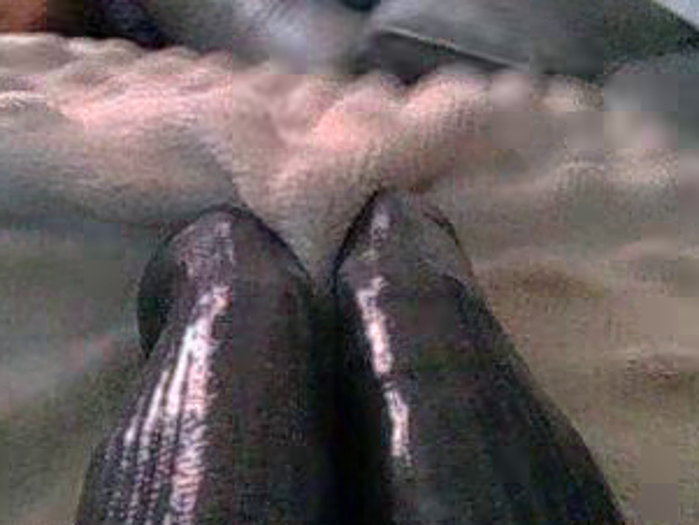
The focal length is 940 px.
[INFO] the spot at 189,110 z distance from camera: 4 inches
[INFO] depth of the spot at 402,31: 29 inches
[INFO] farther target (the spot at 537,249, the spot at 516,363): The spot at 537,249
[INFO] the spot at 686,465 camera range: 4 inches
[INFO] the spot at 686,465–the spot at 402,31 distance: 26 inches
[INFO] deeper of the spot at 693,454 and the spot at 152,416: The spot at 693,454
